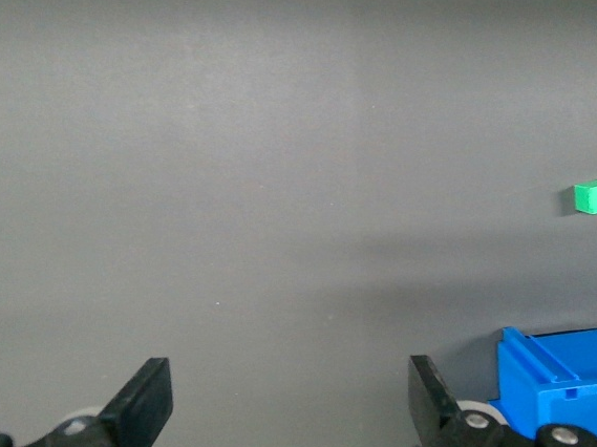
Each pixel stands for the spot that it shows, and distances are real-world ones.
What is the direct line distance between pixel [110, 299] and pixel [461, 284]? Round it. Approximately 0.49m.
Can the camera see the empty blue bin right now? Yes
